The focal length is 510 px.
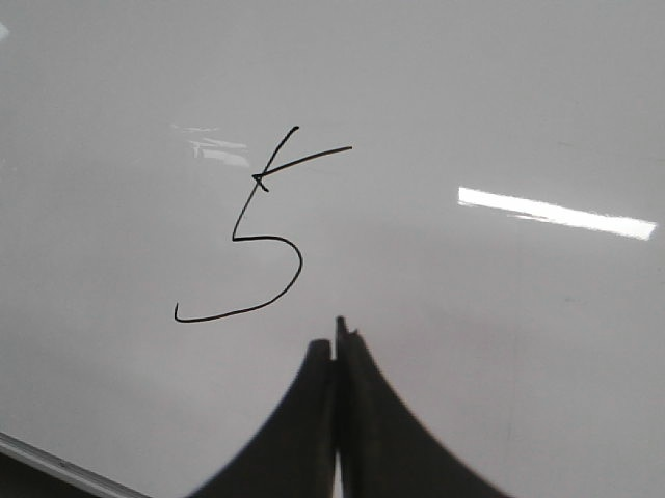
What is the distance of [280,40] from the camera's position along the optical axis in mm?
400

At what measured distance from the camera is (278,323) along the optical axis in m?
0.404

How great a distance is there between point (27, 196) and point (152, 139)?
5.61 inches

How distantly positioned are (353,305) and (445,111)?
15.6cm

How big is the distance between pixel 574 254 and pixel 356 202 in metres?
0.152

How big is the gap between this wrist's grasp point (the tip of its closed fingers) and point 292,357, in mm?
293

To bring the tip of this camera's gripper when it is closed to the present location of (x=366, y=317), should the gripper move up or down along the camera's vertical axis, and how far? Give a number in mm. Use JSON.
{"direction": "down", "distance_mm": 29}

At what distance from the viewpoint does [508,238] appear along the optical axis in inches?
13.79

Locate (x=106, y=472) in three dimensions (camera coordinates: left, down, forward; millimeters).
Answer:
(197, 208, 456)

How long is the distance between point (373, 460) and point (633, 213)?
32.2 cm

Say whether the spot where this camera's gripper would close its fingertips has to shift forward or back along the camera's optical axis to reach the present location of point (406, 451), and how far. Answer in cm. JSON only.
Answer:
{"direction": "back", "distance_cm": 4.6}

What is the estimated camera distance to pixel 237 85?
0.412 meters

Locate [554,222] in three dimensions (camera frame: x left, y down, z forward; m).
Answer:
(-0.149, -0.010, 0.341)

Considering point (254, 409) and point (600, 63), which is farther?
point (254, 409)

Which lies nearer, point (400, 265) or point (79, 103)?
point (400, 265)

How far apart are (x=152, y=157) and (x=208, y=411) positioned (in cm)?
21.8

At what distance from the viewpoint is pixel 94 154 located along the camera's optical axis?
0.454m

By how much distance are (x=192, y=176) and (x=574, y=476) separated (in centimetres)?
35.5

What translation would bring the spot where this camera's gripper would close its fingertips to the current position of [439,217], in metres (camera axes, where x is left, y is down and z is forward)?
(-0.075, -0.046, 0.248)

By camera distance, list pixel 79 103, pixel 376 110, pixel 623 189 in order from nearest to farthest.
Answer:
pixel 623 189, pixel 376 110, pixel 79 103

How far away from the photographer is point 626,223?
328 millimetres

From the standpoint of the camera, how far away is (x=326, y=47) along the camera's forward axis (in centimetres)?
38.9

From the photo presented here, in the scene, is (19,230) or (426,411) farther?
(19,230)

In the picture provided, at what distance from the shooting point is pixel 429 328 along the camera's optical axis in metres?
0.368

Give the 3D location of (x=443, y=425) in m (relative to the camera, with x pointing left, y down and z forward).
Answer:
(-0.081, 0.135, 0.367)

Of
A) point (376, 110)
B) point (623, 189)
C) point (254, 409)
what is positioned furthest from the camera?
point (254, 409)

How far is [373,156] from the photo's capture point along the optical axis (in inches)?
14.92
